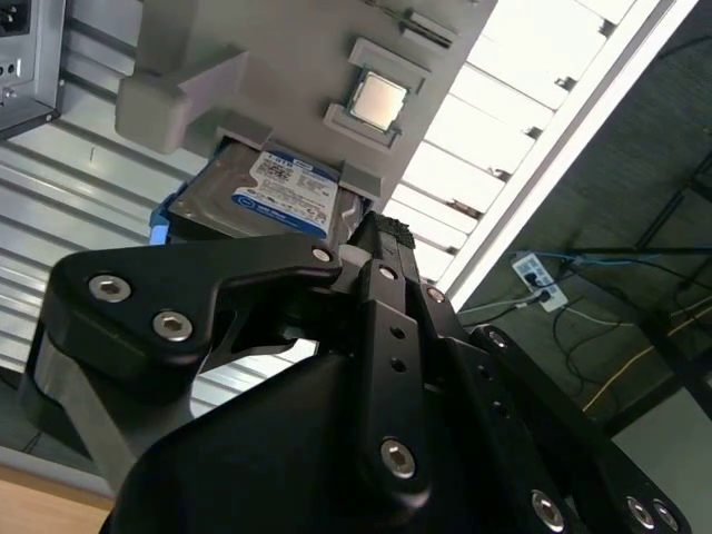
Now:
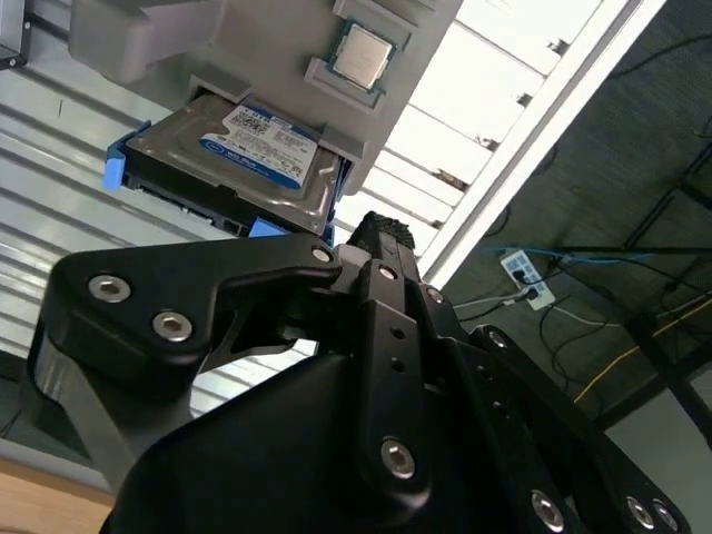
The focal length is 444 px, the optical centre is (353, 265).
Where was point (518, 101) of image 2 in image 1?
[529, 134]
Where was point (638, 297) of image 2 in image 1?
[651, 296]
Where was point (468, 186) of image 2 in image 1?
[482, 214]
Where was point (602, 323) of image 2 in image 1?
[616, 323]
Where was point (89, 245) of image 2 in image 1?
hidden
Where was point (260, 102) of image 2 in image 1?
[281, 145]
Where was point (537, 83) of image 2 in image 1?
[547, 118]
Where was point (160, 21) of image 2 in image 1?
[195, 93]
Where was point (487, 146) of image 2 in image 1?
[499, 176]
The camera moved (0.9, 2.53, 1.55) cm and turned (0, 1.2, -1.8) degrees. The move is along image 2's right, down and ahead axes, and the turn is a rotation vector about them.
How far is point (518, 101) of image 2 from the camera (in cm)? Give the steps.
Same point in image 1: (529, 134)
Lens distortion: small
With the camera's turn undone = (529, 134) rotated by (0, -1.2, 1.8) degrees = (522, 140)
Parallax in y = 140 - 101 = 39 px
Pixels from centre = 140 - 265 = -125 px
Depth = (focal length * move down - pixels from centre * move ahead) / parallax = (444 * 2.53 - (-125) * 1.55) / 39 = (1123.32 - (-193.75)) / 39 = 1317.07 / 39 = 33.8 cm
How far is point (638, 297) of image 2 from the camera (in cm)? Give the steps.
Same point in image 1: (651, 296)
Lens distortion: small
With the camera's turn undone = (651, 296) rotated by (0, -1.2, 1.8) degrees = (637, 305)
Parallax in y = 305 - 297 = 8 px, too small to triangulate
Estimated depth ≈ 137.9 cm
